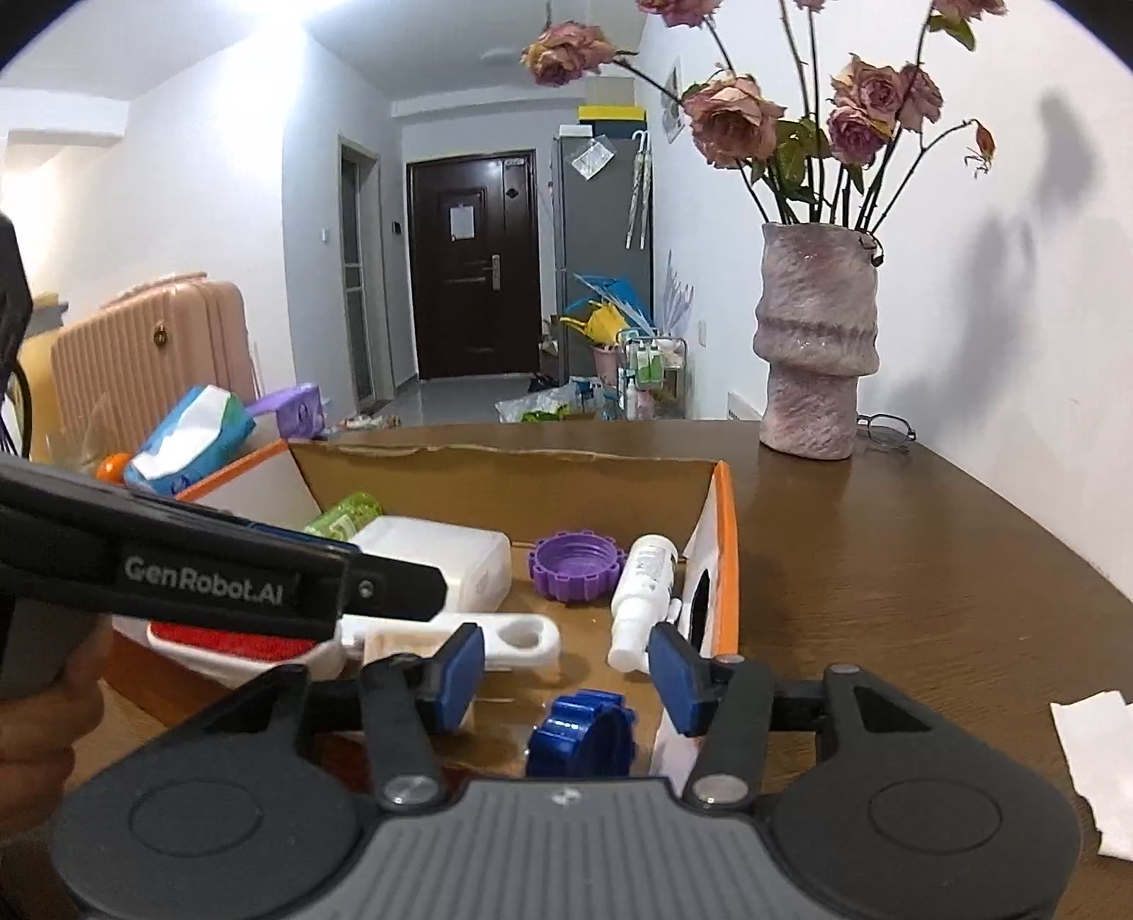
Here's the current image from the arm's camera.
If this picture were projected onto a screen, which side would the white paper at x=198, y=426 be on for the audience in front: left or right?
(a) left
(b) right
a
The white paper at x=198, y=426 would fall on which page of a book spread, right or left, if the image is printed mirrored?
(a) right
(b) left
a
